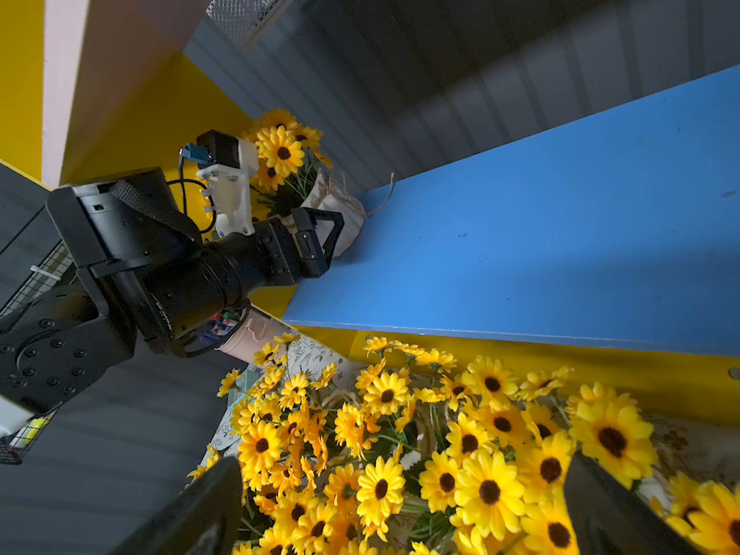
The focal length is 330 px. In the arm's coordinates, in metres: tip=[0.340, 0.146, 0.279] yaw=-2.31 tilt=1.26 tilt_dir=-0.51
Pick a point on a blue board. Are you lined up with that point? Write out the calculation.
Blue board: at (636, 229)
Where the gripper would land if lowered straight down: (556, 537)
Gap right in the picture ≈ 0.100 m
Gap up in the picture ≈ 0.150 m
Picture right, in the arm's axes = (cos(yaw), sin(yaw)) = (cos(-2.31), sin(-2.31)) = (-0.674, -0.739)
Picture up, in the arm's axes = (-sin(yaw), cos(yaw)) = (0.739, -0.674)
Move = gap right × picture right + gap up × picture up = 0.100 × (-0.674, -0.739) + 0.150 × (0.739, -0.674) = (0.043, -0.175) m
Goal = tip + move = (0.340, 0.146) + (0.043, -0.175) = (0.383, -0.029) m
Length of the move = √(0.043² + (-0.175)²) = 0.180 m
Lined up (within 0.02 m)? 0.180 ≥ 0.02, so no
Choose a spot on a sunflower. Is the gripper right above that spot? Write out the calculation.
Sunflower: at (609, 427)
Where the gripper would land if lowered straight down: (556, 537)
Gap right in the picture ≈ 0.044 m
Gap up in the picture ≈ 0.038 m
Picture right, in the arm's axes = (cos(yaw), sin(yaw)) = (cos(-2.31), sin(-2.31)) = (-0.674, -0.739)
Picture up, in the arm's axes = (-sin(yaw), cos(yaw)) = (0.739, -0.674)
Move = gap right × picture right + gap up × picture up = 0.044 × (-0.674, -0.739) + 0.038 × (0.739, -0.674) = (-0.002, -0.058) m
Goal = tip + move = (0.340, 0.146) + (-0.002, -0.058) = (0.338, 0.088) m
Length of the move = √((-0.002)² + (-0.058)²) = 0.058 m
Lined up (within 0.02 m)? 0.058 ≥ 0.02, so no
